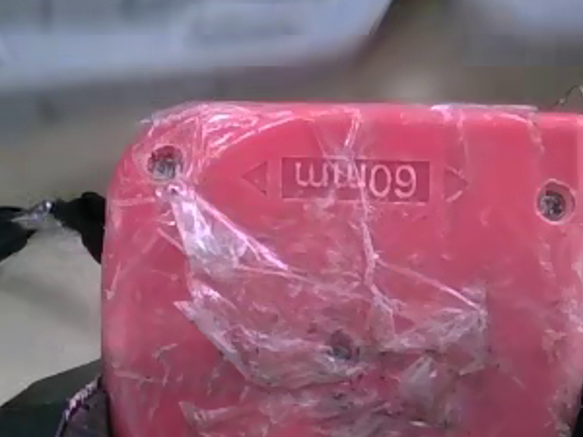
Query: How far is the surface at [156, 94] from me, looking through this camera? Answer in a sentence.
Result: The distance between the lens and the surface at [156, 94] is 11.0 cm.
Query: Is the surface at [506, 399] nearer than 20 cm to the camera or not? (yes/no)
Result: yes
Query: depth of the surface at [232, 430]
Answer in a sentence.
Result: The distance from the camera to the surface at [232, 430] is 8.5 cm.
